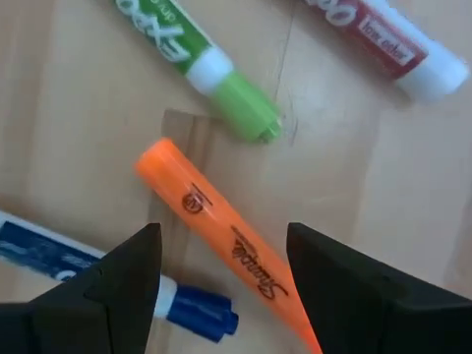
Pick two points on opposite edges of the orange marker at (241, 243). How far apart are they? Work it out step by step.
Actual size ≈ 1.7 cm
Edge pixels: (223, 261), (255, 231)
Size in the image = √((255 - 223)² + (261 - 231)²) = 44 px
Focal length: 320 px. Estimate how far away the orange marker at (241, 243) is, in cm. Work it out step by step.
Distance = focal length · actual size / size in the image = 320 · 1.7 / 44 = 12.4 cm
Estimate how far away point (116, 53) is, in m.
0.129
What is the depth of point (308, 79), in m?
0.127
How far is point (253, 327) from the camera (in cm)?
14.0
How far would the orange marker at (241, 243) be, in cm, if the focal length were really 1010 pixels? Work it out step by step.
Distance = focal length · actual size / size in the image = 1010 · 1.7 / 44 = 39.0 cm
